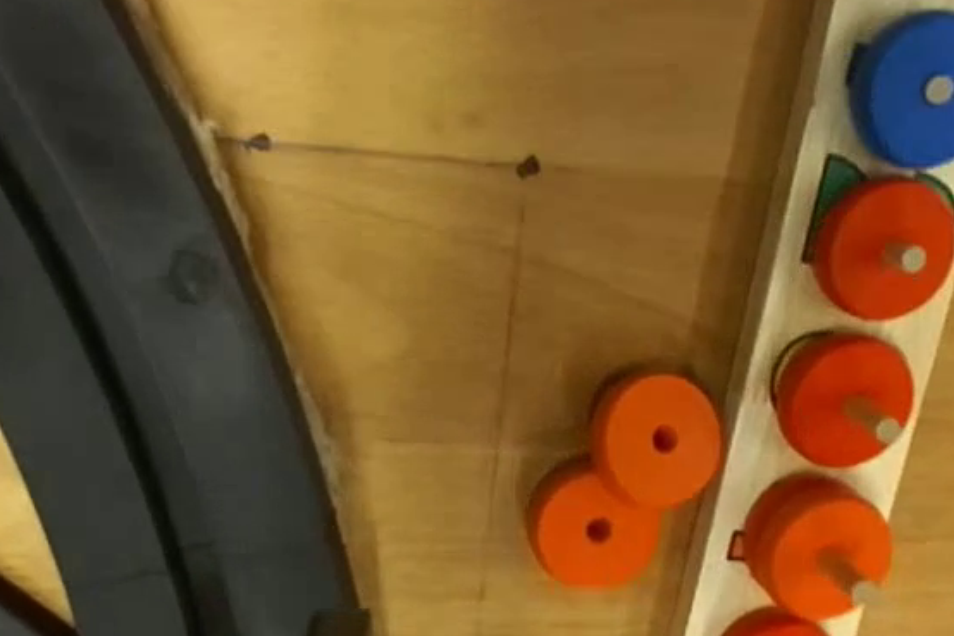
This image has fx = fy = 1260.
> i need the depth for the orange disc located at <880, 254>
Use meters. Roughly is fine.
Looks like 0.32 m.
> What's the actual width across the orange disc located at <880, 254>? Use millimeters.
36 mm wide.
